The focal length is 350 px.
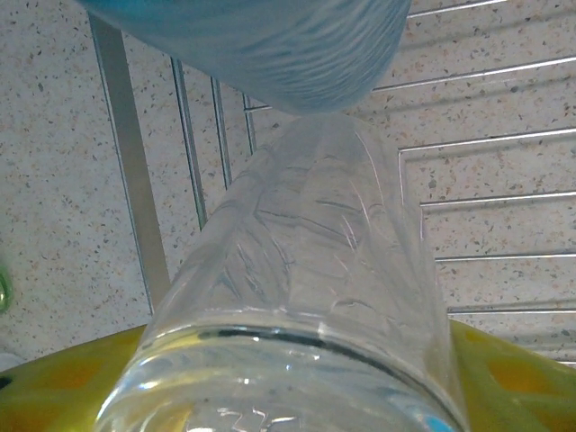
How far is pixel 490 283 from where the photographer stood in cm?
20.5

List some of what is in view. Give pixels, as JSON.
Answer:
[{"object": "rack wires", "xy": [486, 198]}, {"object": "clear cup", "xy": [314, 269]}, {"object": "blue cup", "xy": [269, 45]}]

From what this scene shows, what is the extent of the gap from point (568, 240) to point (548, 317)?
0.047m

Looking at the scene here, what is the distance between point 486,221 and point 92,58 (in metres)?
0.259

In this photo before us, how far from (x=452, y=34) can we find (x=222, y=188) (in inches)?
6.07

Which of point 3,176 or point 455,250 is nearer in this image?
point 455,250

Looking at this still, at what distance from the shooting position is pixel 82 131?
23.1 cm

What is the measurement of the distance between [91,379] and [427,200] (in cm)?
18.4

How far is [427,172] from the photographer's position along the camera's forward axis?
198 millimetres

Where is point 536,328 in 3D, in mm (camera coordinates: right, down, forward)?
(148, 67, 206)

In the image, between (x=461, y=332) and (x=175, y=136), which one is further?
(x=175, y=136)

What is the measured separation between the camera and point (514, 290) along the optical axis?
0.203 m

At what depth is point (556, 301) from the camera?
200 mm

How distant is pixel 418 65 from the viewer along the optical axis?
187 millimetres

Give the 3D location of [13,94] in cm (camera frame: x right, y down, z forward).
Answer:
(-18.5, -8.1, 23.4)

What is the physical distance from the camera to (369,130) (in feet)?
0.646

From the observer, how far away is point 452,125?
19.1 cm

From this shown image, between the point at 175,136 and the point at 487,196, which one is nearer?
the point at 487,196
